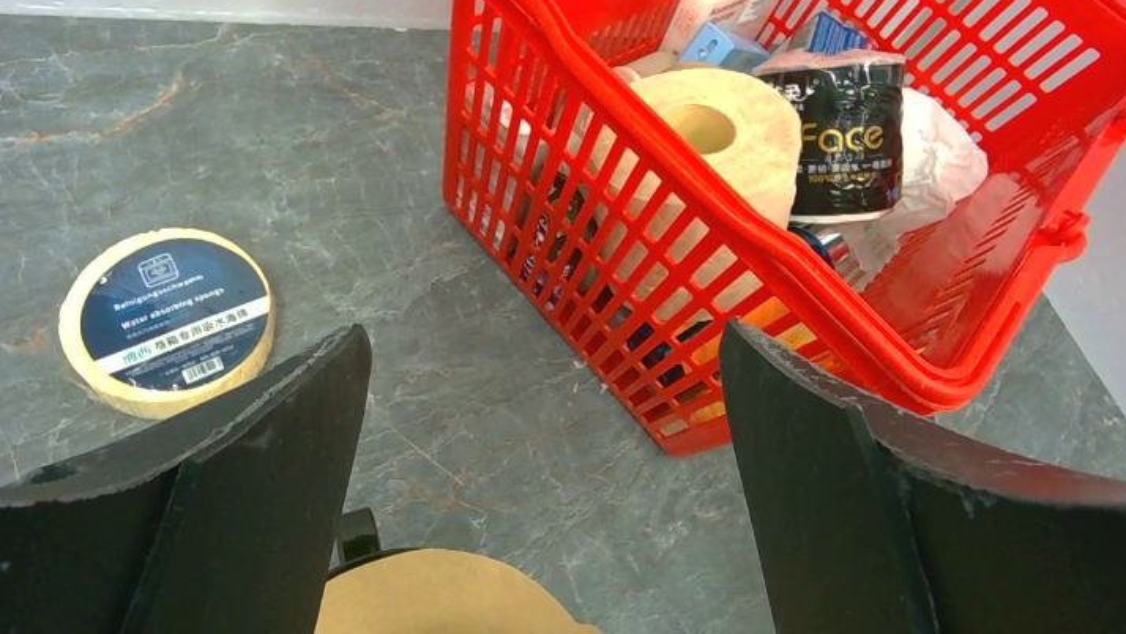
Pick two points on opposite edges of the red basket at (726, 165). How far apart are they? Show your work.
True size ≈ 39.4 cm
Opposite edges: (445, 165), (1109, 165)
Apparent size = 1109 - 445 = 664 px
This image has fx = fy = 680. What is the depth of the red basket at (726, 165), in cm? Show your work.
Distance from the camera = focal length · true size / apparent size = 680 · 39.4 / 664 = 40.3 cm
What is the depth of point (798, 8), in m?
0.641
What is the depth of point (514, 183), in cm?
41.7
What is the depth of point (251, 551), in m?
0.089
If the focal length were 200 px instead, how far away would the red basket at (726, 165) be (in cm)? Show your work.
Distance from the camera = focal length · true size / apparent size = 200 · 39.4 / 664 = 11.9 cm
